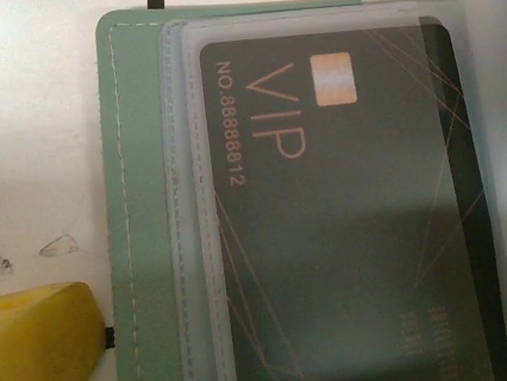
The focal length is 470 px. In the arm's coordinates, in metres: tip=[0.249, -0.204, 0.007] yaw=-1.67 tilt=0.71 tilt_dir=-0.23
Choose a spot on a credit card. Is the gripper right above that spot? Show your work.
Credit card: pixel (340, 238)
Going straight down, the gripper lands at: (321, 304)
Error right in the picture ≈ 0.003 m
Error up in the picture ≈ 0.012 m
Picture right, in the arm's axes = (cos(yaw), sin(yaw)) = (cos(-1.67), sin(-1.67)) = (-0.099, -0.995)
Picture up, in the arm's axes = (-sin(yaw), cos(yaw)) = (0.995, -0.099)
Move = error right × picture right + error up × picture up = 0.003 × (-0.099, -0.995) + 0.012 × (0.995, -0.099) = (0.012, -0.004) m
Goal = tip + move = (0.249, -0.204) + (0.012, -0.004) = (0.261, -0.208) m
Distance to move = √(0.012² + (-0.004)²) = 0.013 m
Lined up (within 0.02 m)? 0.013 < 0.02, so yes
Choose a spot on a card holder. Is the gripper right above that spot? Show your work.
Card holder: pixel (132, 225)
Going straight down, the gripper lands at: (321, 304)
Error right in the picture ≈ -0.038 m
Error up in the picture ≈ 0.014 m
Picture right, in the arm's axes = (cos(yaw), sin(yaw)) = (cos(-1.67), sin(-1.67)) = (-0.099, -0.995)
Picture up, in the arm's axes = (-sin(yaw), cos(yaw)) = (0.995, -0.099)
Move = error right × picture right + error up × picture up = -0.038 × (-0.099, -0.995) + 0.014 × (0.995, -0.099) = (0.018, 0.036) m
Goal = tip + move = (0.249, -0.204) + (0.018, 0.036) = (0.267, -0.168) m
Distance to move = √(0.018² + 0.036²) = 0.040 m
Lined up (within 0.02 m)? 0.040 ≥ 0.02, so no
